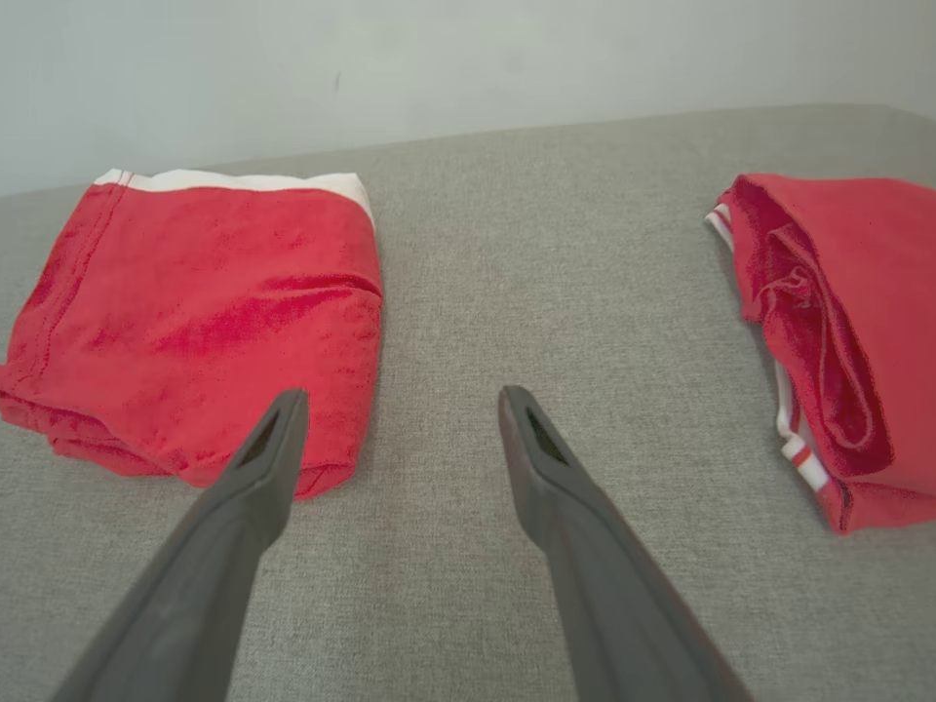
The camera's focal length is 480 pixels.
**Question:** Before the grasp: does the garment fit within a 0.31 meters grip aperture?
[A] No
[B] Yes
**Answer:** [B]

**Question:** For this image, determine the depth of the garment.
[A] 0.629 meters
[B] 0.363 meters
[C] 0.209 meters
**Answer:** [C]

